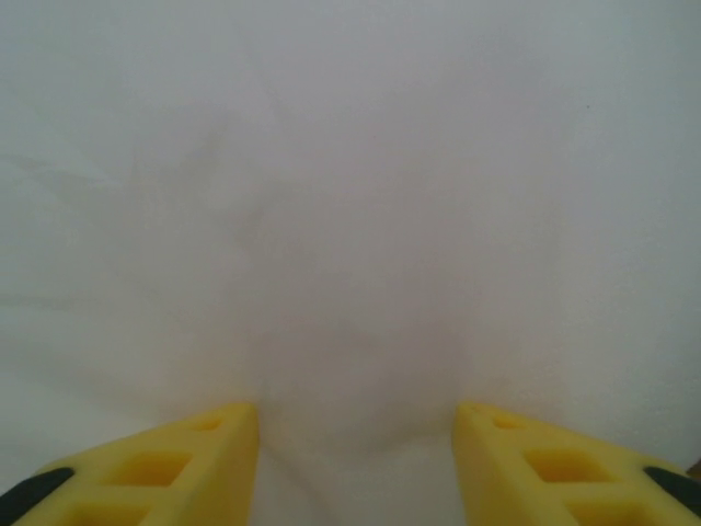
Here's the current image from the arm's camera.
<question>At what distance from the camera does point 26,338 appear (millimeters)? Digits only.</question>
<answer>83</answer>
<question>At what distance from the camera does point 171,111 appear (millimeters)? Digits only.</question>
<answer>78</answer>
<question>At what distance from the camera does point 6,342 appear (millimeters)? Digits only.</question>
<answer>83</answer>
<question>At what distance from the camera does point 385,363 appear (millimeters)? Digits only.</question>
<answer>85</answer>
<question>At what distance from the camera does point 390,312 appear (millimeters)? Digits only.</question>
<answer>84</answer>
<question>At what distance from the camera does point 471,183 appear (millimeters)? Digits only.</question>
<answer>81</answer>
